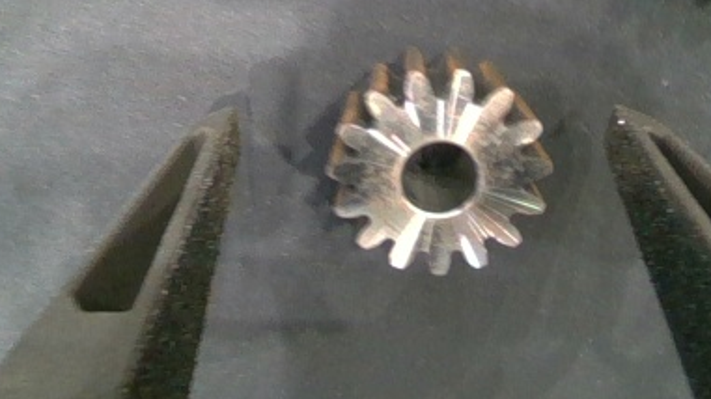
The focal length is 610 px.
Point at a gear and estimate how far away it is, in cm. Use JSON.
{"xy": [439, 165], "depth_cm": 12.1}
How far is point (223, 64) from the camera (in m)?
0.134
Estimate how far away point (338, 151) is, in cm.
11.3
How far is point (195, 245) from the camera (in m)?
0.092
